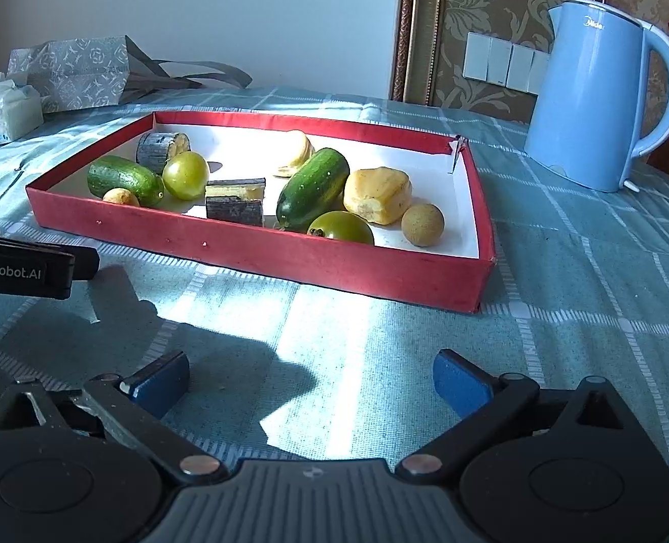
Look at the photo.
deeper of the point at (x=232, y=12) and the blue kettle at pixel (x=593, y=103) = The point at (x=232, y=12).
the point at (x=12, y=124) vs the point at (x=320, y=225) nearer = The point at (x=320, y=225).
sensor-to-point at (x=343, y=65) distance = 66cm.
Euclidean the blue kettle at pixel (x=593, y=103)–the point at (x=253, y=210) = 41cm.
distance camera to the point at (x=484, y=447) = 6cm.
